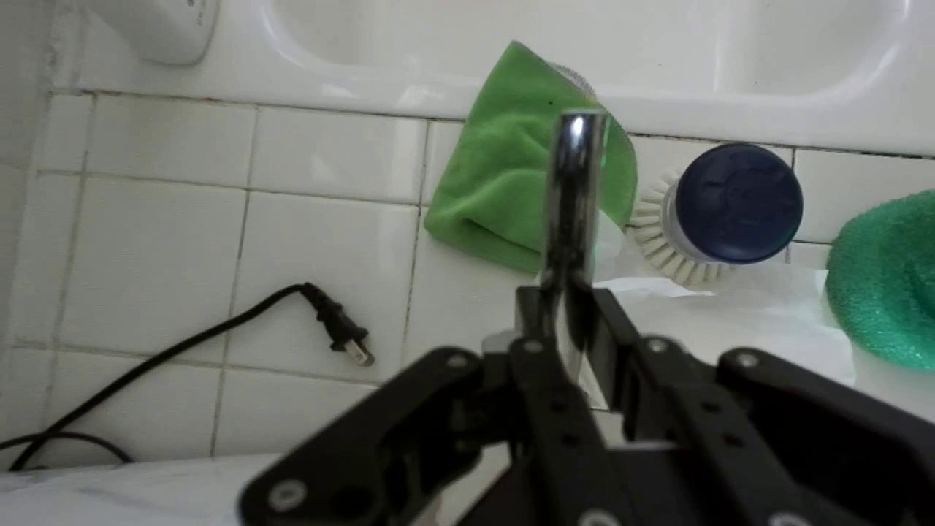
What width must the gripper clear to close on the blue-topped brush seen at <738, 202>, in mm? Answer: About 56 mm, judging by the image.
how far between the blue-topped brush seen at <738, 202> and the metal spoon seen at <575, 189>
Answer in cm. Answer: Just about 12.4 cm.
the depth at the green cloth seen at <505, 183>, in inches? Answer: About 12.3 in from the camera.
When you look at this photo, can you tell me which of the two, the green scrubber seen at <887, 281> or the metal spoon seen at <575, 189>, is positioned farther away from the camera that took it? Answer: Probably the green scrubber.
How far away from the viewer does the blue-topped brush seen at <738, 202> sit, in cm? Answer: 25.1 cm or so.
